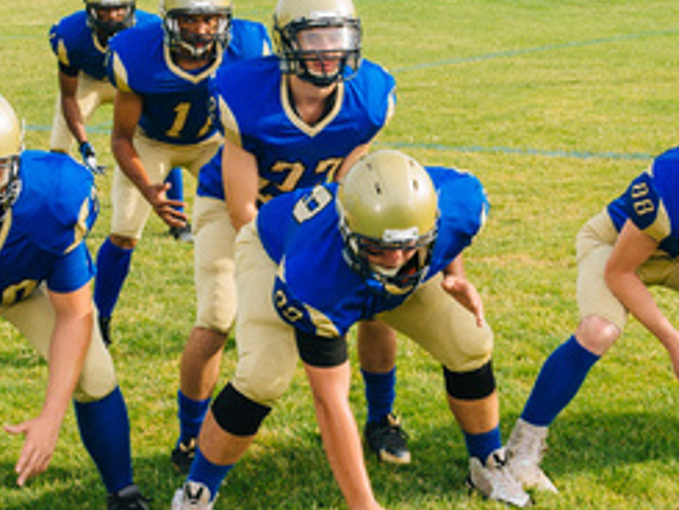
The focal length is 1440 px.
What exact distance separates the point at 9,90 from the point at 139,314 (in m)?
8.06

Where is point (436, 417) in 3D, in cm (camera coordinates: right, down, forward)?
(45, 76, 679)

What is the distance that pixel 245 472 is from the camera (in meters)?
6.18

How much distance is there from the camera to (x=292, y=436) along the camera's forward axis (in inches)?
258

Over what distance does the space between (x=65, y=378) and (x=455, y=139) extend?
811 centimetres

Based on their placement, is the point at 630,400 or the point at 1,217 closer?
the point at 1,217

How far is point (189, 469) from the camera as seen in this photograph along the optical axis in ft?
19.8

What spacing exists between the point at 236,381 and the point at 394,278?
33.3 inches

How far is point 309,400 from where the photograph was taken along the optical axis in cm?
701

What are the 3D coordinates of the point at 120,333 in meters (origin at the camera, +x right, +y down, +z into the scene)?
(-1.22, 0.44, 7.99)

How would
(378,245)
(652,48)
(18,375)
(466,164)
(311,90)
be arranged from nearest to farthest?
(378,245) < (311,90) < (18,375) < (466,164) < (652,48)

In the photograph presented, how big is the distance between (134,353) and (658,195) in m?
3.12

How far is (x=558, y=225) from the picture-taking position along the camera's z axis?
1002cm

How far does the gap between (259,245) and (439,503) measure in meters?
1.28

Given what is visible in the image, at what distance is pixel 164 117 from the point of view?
7.69m

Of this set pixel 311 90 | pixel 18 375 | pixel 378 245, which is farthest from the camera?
pixel 18 375

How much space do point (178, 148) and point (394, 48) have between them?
1121 centimetres

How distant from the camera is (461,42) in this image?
756 inches

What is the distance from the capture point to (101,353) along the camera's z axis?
5.59 metres

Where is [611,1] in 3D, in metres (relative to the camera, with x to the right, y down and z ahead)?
(4.34, -4.06, 23.52)

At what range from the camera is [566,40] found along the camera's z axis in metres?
19.2

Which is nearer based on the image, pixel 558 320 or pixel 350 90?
pixel 350 90

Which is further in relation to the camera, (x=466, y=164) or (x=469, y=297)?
(x=466, y=164)
